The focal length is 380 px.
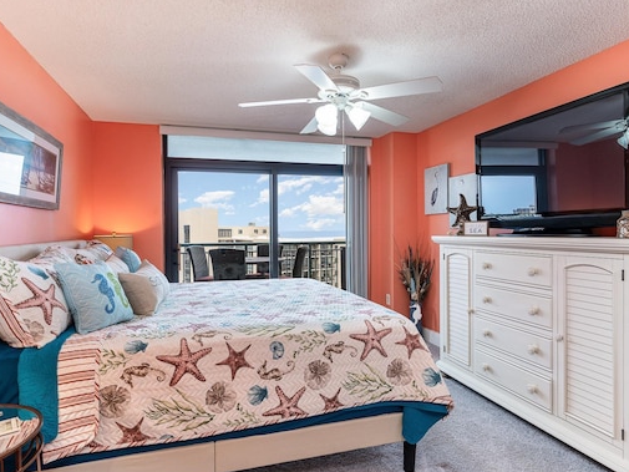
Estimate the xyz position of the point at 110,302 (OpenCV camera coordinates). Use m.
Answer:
(-0.99, 0.32, 1.82)

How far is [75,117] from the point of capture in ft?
10.8

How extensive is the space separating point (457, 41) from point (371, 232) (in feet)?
8.67

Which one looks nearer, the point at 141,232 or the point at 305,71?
the point at 305,71

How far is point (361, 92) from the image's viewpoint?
2340 millimetres

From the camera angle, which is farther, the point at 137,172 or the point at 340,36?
the point at 137,172

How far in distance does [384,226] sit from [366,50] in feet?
8.42

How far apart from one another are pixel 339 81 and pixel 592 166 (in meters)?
1.60

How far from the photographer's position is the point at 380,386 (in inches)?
73.9

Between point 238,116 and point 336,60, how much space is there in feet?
5.20

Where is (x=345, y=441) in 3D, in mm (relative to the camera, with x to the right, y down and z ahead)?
(148, 992, 1860)

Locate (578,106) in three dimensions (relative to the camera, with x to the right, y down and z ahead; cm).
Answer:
(160, -79, 235)

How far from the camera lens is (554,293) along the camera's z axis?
2.28 metres

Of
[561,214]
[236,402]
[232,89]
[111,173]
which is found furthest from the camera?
[111,173]

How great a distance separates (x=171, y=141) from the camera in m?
4.37

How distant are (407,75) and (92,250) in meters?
2.64

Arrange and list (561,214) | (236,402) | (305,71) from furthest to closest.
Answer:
1. (561,214)
2. (305,71)
3. (236,402)

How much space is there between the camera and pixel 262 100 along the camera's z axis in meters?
3.26

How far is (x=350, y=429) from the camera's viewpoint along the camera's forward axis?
6.11 feet

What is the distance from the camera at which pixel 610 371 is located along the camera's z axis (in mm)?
1972

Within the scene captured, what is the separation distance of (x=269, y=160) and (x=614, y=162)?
3.44 meters

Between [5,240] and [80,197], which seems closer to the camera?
[5,240]

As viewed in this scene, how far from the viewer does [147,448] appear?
1.61m
